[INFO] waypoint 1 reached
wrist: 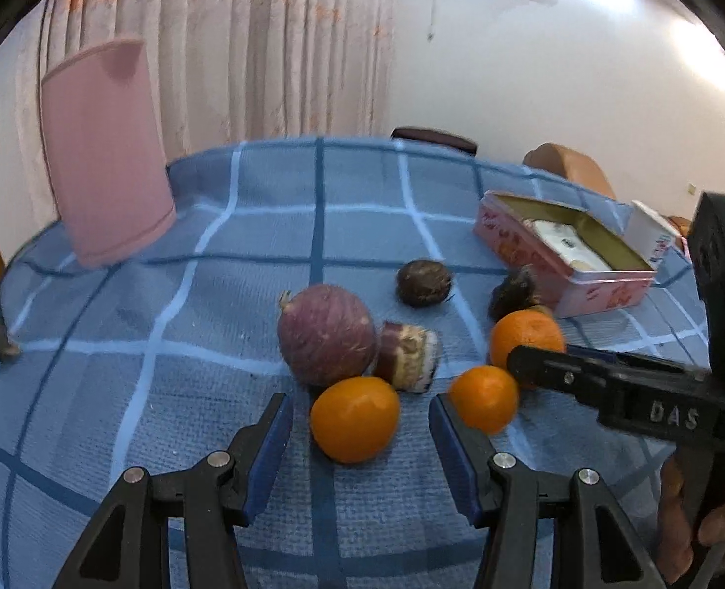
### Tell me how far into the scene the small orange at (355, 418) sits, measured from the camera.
~110 mm

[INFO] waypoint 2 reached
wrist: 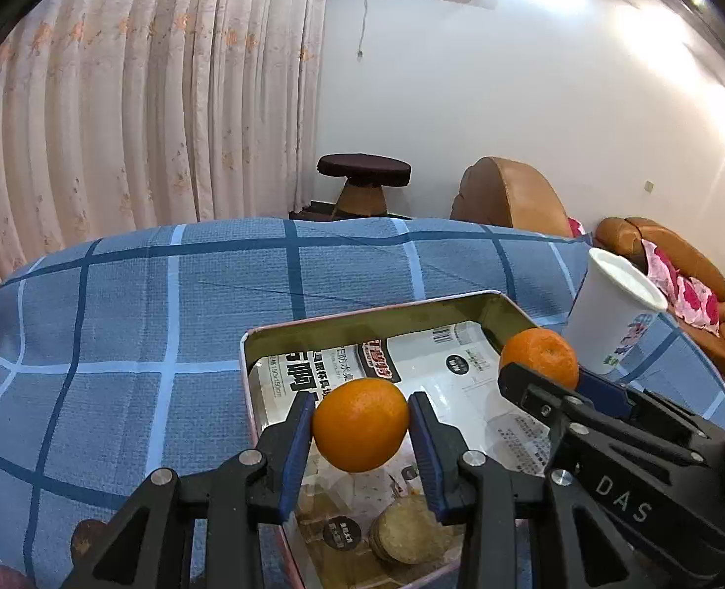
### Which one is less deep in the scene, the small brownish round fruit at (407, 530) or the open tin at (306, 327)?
The small brownish round fruit

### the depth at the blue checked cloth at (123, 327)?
~192 mm

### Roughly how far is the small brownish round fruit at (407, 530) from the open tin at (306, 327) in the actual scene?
~125 mm

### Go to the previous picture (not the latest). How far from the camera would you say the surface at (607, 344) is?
~195 mm

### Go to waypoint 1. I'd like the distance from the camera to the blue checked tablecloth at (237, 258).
~233 mm

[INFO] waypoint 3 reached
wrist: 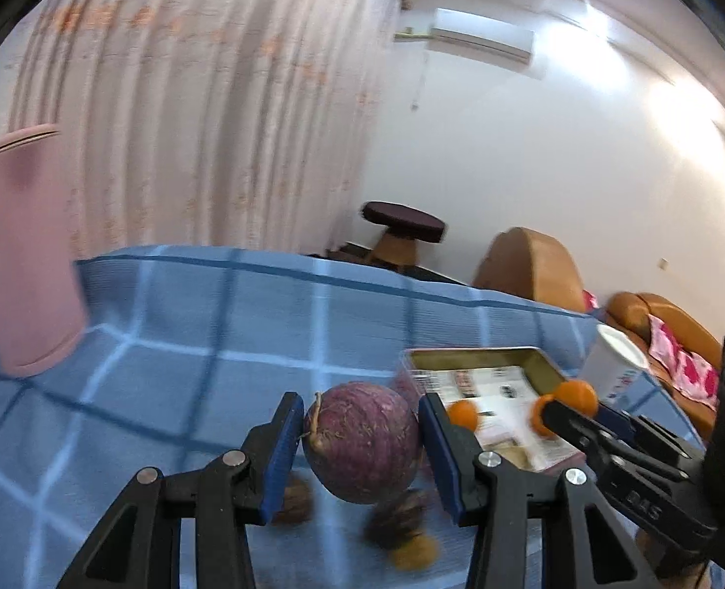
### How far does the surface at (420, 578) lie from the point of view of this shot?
~122 mm

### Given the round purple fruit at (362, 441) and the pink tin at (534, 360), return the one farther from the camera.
The pink tin

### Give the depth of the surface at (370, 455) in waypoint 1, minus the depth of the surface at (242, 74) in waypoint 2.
-1058 mm

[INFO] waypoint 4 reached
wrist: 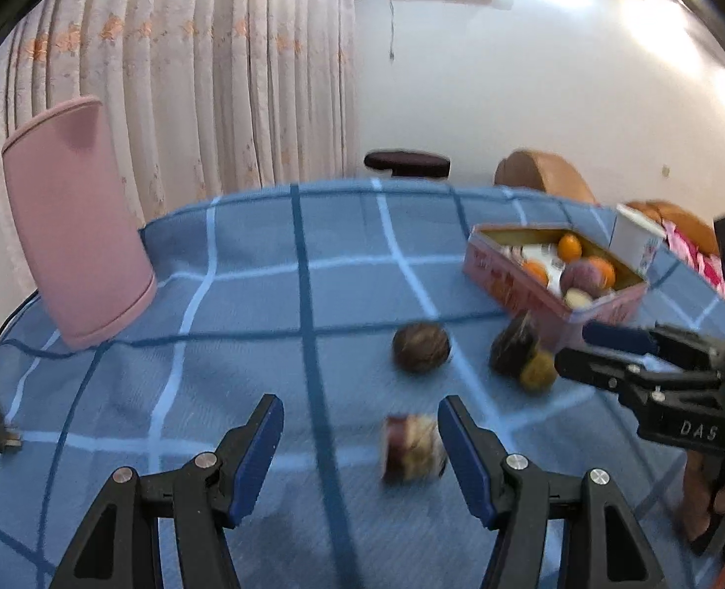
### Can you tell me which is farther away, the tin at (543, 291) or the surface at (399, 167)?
The surface at (399, 167)

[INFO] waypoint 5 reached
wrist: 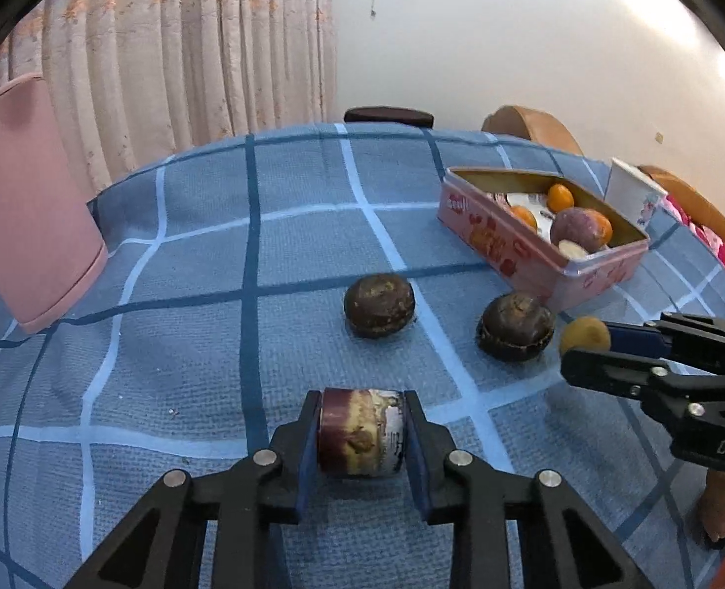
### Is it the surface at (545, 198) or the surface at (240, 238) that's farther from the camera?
The surface at (545, 198)

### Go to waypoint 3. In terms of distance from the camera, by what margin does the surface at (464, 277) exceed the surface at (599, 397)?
~2267 mm

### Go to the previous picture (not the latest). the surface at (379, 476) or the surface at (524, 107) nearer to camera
The surface at (379, 476)

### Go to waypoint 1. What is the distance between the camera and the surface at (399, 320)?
~195 mm

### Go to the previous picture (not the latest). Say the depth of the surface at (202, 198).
~1047 mm

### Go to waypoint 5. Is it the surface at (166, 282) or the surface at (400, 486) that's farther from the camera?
The surface at (166, 282)

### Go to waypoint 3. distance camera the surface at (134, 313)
~263 mm

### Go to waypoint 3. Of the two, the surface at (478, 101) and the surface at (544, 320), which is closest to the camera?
The surface at (544, 320)

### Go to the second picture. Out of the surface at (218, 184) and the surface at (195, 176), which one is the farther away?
The surface at (218, 184)

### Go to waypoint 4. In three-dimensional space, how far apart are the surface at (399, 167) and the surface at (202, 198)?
~1327 mm

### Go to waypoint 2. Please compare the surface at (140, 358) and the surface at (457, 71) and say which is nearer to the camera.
The surface at (140, 358)

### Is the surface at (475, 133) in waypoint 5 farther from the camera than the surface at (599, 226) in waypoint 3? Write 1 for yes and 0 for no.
0

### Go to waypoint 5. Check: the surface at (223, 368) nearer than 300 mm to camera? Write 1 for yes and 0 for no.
1

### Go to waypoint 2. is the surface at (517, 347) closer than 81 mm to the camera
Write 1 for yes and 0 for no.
0

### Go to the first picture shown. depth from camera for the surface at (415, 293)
~197 mm

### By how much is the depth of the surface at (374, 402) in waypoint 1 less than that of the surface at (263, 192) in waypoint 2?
1721 mm

